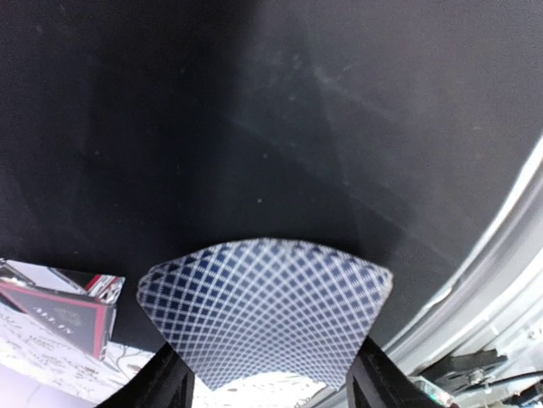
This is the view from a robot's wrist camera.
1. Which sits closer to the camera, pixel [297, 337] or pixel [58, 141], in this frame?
Pretty sure it's pixel [58, 141].
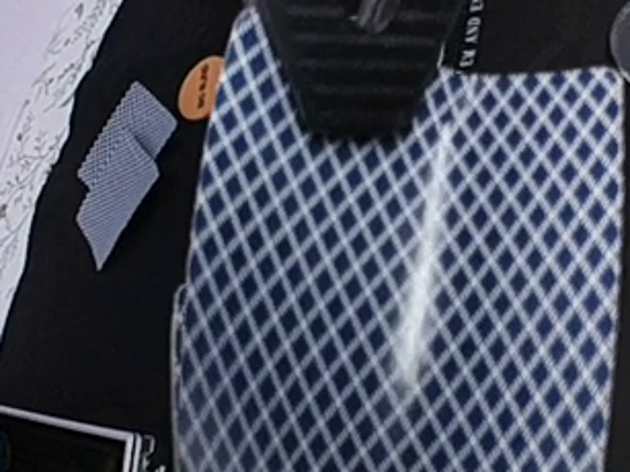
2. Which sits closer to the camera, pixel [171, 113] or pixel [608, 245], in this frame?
Pretty sure it's pixel [608, 245].
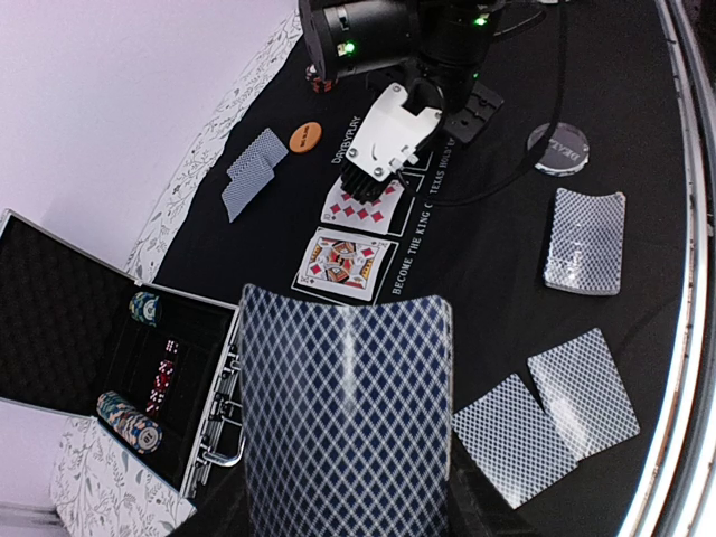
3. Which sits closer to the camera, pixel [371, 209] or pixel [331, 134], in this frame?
Pretty sure it's pixel [371, 209].
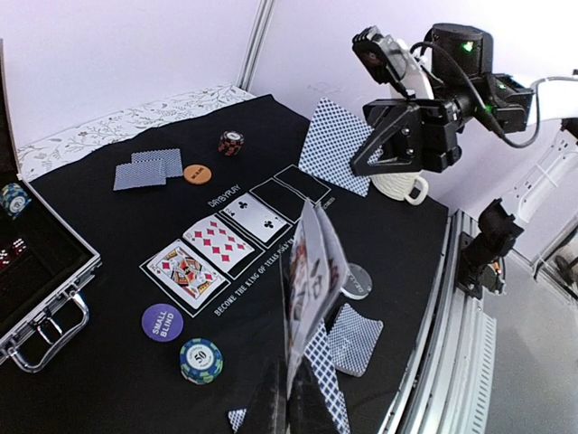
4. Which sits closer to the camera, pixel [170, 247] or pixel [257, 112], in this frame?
Pretty sure it's pixel [170, 247].
